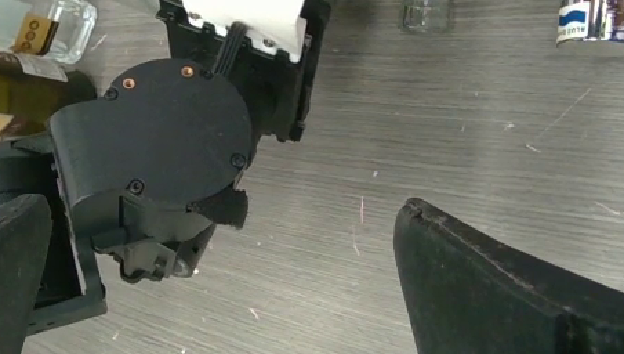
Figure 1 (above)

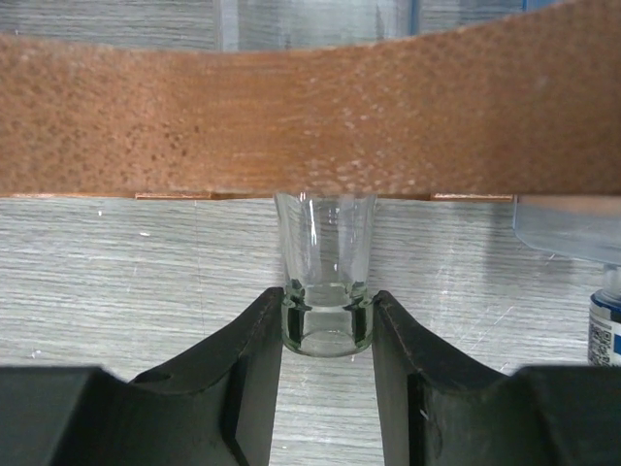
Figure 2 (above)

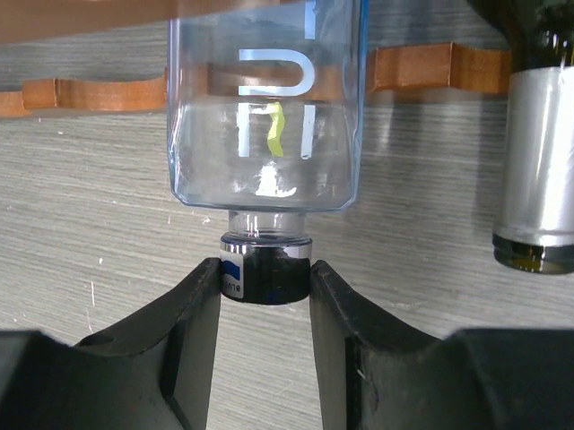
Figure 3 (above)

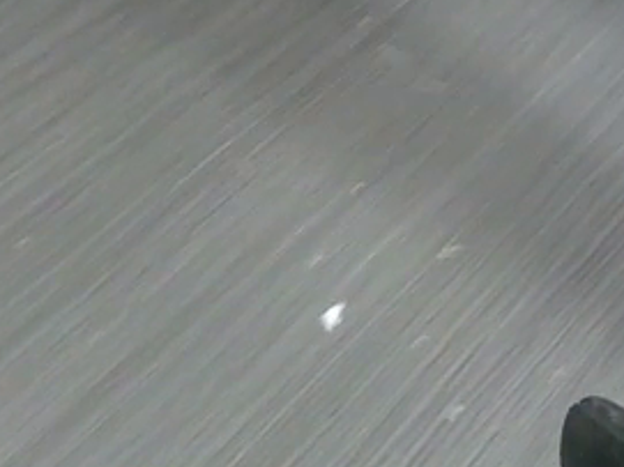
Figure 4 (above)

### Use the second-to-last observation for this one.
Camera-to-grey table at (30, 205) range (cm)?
27.0 centimetres

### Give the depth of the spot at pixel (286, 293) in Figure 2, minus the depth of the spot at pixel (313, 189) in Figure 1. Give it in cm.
-28.9 centimetres

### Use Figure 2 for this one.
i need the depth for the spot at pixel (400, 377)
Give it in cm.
8.0 centimetres

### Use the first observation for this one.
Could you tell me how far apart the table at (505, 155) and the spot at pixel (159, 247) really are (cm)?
21.1 centimetres

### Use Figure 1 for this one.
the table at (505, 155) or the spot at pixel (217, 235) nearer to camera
the table at (505, 155)

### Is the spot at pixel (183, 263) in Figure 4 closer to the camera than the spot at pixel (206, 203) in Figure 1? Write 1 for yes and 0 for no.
0

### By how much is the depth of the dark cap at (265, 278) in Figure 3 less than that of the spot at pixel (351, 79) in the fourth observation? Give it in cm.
35.2 centimetres

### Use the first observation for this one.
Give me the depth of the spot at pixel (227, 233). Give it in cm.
45.9 centimetres

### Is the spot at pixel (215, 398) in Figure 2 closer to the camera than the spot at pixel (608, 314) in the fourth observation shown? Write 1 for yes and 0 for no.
1

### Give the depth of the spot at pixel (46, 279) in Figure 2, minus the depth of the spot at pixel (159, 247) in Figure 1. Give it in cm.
-6.6 centimetres

